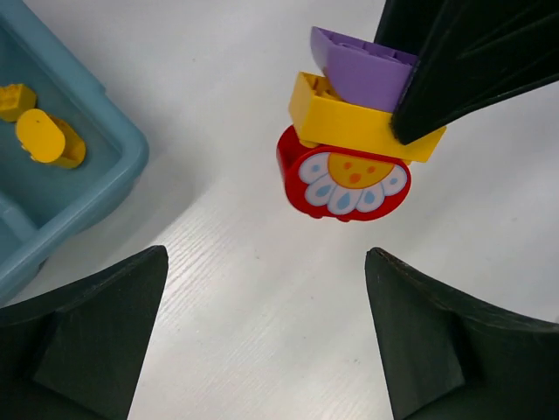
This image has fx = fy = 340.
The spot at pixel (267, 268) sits 35.0 cm from the camera.
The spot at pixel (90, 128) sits 37.5 cm from the camera.
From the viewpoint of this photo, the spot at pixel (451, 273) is 34.9 cm away.
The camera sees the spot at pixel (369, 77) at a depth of 13.0 cm.
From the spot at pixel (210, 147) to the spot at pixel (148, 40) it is 16.0 cm.
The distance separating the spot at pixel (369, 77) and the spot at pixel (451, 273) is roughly 28.5 cm.
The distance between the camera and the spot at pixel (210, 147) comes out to 37.8 cm.
